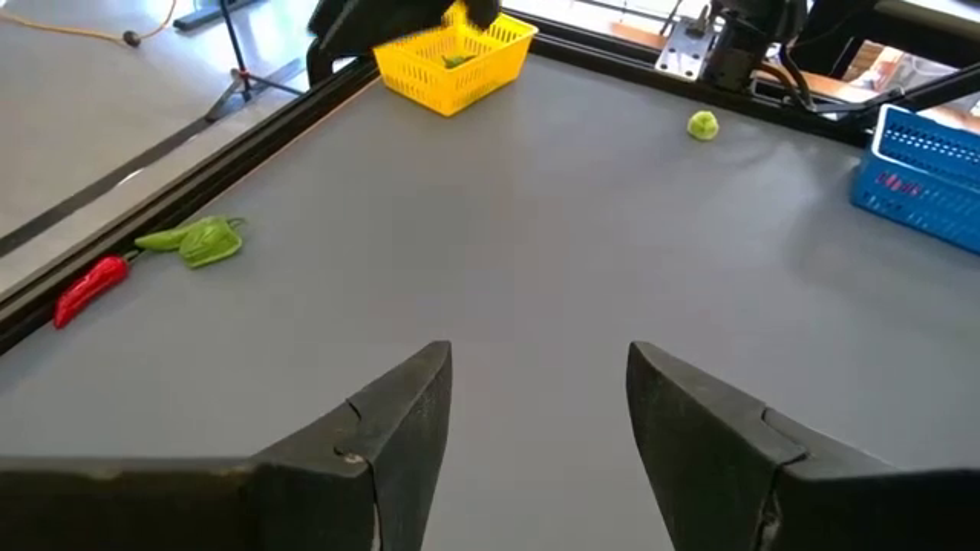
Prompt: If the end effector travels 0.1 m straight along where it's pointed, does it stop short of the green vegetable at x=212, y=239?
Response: yep

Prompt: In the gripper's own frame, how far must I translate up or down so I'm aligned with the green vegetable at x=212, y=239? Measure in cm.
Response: down: 3.4

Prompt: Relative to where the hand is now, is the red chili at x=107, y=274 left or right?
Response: left

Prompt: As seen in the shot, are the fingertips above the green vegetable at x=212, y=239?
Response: nope

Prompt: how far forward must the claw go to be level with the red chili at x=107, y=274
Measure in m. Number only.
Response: 0.201

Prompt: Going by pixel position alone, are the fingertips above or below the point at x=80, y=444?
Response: above

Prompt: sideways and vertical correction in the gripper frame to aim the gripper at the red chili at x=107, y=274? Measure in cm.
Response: left: 26.0, then down: 4.9

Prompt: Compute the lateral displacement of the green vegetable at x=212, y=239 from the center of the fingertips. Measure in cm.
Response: left: 20.5

